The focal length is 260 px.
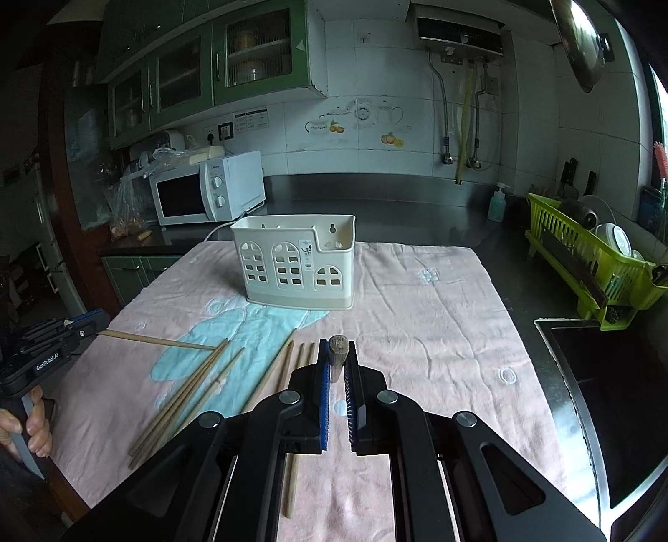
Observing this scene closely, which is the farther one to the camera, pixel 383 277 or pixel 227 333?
pixel 383 277

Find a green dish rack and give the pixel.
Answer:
[593,266]

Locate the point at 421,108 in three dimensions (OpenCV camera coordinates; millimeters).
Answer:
(373, -743, 857)

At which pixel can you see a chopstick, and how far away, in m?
(336,355), 0.111 m

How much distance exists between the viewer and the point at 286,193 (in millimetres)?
1153

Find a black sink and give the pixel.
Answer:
(606, 395)

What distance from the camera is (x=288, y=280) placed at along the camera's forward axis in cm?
40.9

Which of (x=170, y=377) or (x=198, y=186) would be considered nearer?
(x=170, y=377)

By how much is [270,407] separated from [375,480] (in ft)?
0.675

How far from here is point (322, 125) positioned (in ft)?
3.196

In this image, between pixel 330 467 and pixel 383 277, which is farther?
pixel 383 277

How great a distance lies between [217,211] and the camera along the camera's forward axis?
875 millimetres

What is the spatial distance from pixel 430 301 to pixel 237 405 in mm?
350

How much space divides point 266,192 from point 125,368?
104.0 centimetres

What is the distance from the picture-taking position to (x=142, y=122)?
0.735 m

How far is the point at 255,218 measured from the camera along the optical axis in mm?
427

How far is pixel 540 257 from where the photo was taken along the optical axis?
60.3 centimetres

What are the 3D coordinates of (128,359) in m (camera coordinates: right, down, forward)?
(-0.346, 0.129, 0.320)

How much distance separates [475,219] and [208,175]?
103.3 cm

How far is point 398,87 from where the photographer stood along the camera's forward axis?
82.4 centimetres
